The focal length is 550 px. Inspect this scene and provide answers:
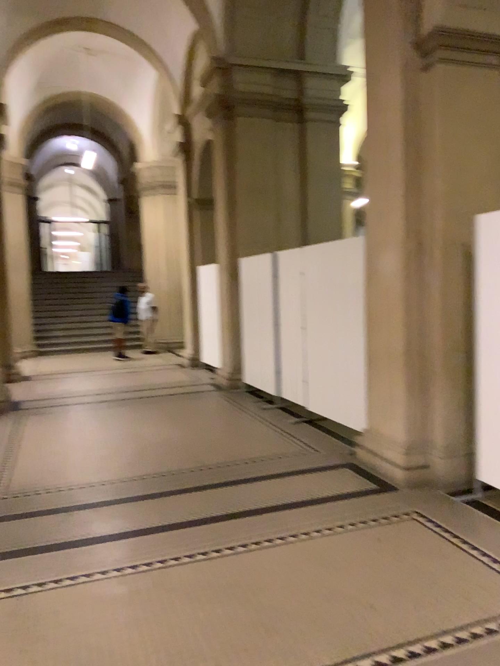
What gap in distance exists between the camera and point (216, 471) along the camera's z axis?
4555 millimetres

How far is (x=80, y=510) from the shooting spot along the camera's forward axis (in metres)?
3.85

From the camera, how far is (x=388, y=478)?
164 inches

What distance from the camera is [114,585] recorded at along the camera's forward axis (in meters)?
2.83

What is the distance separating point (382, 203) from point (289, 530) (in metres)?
2.48

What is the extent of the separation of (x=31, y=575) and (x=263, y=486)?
69.9 inches

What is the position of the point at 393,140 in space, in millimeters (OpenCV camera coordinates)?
(1054, -1414, 4105)

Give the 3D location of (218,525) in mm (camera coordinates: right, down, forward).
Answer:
(-206, 1239, 3525)

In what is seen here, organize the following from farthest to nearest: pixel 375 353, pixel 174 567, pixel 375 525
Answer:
pixel 375 353 > pixel 375 525 > pixel 174 567

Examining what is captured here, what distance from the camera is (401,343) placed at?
4.22 metres

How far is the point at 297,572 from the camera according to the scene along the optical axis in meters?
2.91

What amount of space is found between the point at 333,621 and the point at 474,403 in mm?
2125

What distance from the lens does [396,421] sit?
4312mm

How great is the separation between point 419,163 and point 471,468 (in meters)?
2.25

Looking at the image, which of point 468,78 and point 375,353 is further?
point 375,353

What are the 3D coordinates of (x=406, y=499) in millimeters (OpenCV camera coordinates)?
(1085, 1179, 3871)

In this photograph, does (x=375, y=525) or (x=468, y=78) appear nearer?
(x=375, y=525)

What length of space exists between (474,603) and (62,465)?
3.47m

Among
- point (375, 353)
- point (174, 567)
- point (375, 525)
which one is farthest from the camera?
point (375, 353)

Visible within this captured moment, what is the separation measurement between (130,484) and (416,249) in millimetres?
2823

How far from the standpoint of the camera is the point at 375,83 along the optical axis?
4.10 meters

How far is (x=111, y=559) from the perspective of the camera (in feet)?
10.2
